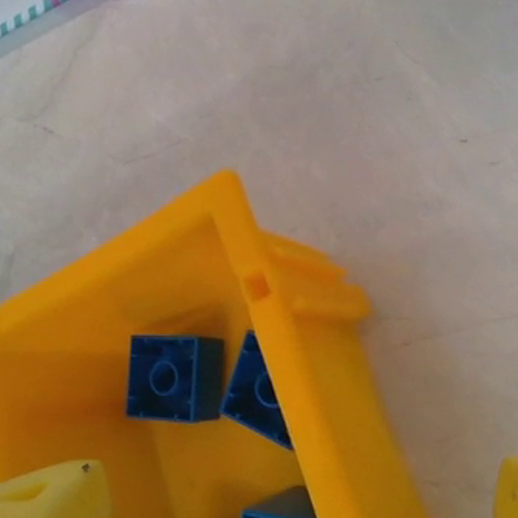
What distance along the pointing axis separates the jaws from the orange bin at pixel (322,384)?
2.6 inches
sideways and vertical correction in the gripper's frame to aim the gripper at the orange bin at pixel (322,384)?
right: 0.3 inches and down: 1.2 inches
